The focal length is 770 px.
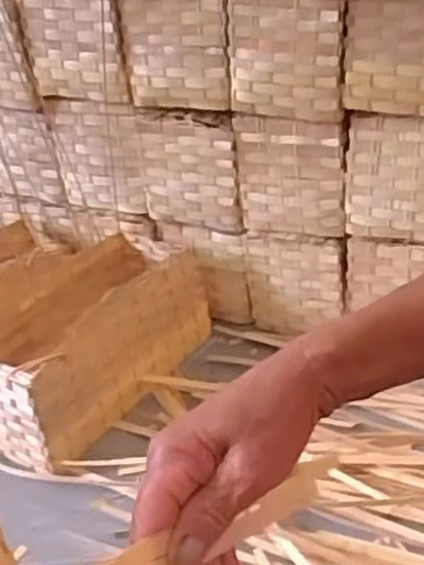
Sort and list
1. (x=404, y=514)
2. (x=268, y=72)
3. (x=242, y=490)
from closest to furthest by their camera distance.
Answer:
1. (x=242, y=490)
2. (x=404, y=514)
3. (x=268, y=72)

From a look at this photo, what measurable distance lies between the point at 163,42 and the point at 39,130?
0.33 metres

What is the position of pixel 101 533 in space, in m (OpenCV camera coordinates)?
(-0.158, 0.360, 1.105)

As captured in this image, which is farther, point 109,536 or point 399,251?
point 399,251

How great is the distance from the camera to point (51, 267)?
1381mm

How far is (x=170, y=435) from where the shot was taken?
389mm

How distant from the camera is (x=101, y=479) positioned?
1.17 metres

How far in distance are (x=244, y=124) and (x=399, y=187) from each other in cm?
26.8

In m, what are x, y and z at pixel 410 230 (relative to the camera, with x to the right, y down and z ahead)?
(0.319, -0.084, 1.236)

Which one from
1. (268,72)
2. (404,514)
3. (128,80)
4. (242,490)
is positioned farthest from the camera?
(128,80)

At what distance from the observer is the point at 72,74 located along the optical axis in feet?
4.34

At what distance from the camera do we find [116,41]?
1260 mm

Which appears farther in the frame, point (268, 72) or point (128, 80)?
point (128, 80)

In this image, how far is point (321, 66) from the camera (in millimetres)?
1136

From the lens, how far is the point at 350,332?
0.41 meters

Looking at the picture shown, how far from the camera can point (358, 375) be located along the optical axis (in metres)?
0.41

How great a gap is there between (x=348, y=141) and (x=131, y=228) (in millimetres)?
445

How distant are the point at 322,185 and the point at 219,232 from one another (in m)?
0.22

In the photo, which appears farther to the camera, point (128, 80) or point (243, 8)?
point (128, 80)

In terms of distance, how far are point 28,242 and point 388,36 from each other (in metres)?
0.80

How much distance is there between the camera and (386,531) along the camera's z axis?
1052 mm

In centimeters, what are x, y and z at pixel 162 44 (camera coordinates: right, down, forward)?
(-7.8, -37.5, 122.2)

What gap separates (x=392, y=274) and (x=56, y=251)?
599 mm
